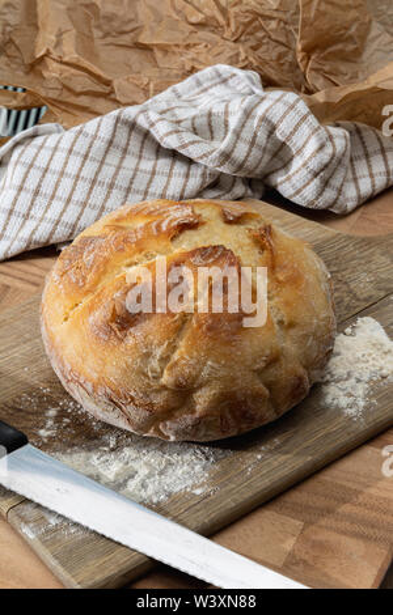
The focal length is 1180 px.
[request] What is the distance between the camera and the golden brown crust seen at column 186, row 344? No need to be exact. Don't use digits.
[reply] eighty-one centimetres
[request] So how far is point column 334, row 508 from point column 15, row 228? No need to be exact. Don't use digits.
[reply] forty-four centimetres
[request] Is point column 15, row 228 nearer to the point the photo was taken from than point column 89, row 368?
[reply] nope
